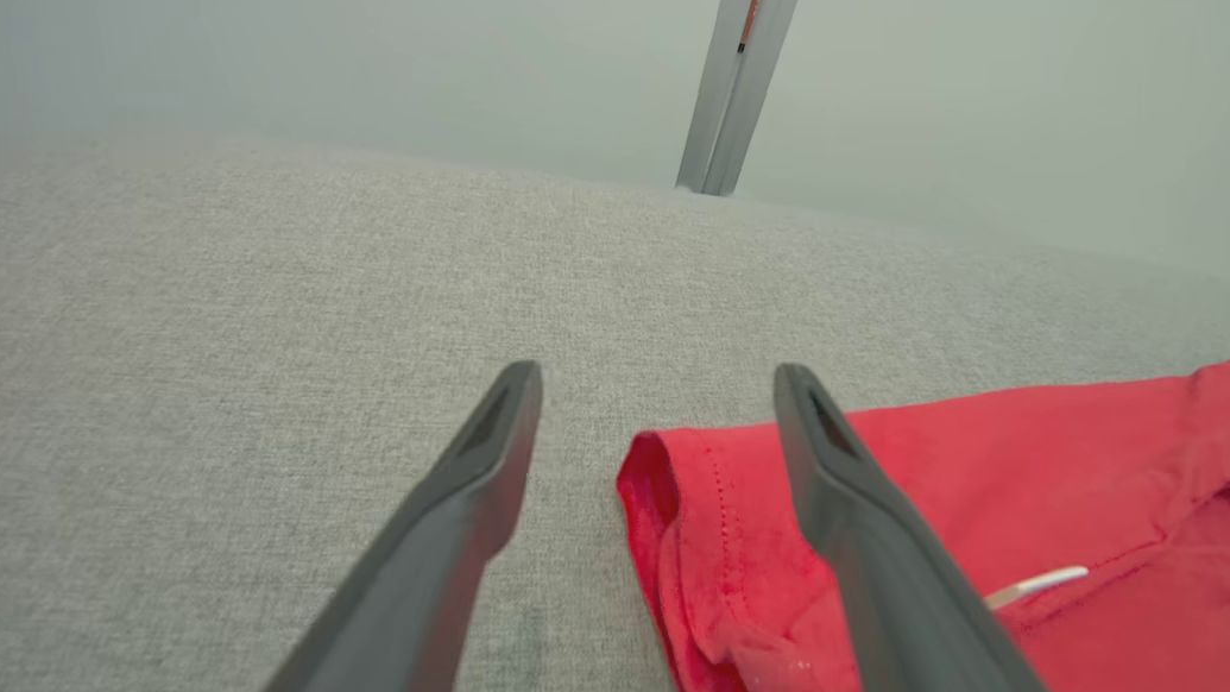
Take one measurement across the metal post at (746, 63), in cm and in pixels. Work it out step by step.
Real size ≈ 7.6 cm
Edge pixels: (707, 50), (772, 72)
Size in pixels = √((772 − 707)² + (72 − 50)²) = 69 px
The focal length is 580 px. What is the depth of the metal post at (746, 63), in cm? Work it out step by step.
Depth = focal length × real size / size in pixels = 580 × 7.6 / 69 = 63.9 cm
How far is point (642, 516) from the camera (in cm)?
17.5
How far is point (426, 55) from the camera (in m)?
0.578
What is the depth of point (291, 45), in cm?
55.8
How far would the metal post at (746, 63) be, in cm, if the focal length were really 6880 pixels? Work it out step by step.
Depth = focal length × real size / size in pixels = 6880 × 7.6 / 69 = 757.8 cm
